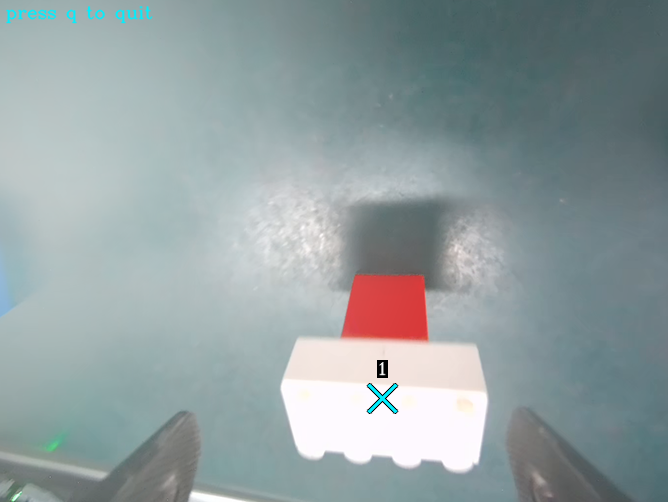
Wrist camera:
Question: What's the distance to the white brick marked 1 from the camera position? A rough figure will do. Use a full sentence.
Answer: The camera sees the white brick marked 1 at a depth of 106 mm.

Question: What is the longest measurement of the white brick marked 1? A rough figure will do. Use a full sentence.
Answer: A ruler laid along the white brick marked 1 would read about 65 mm.

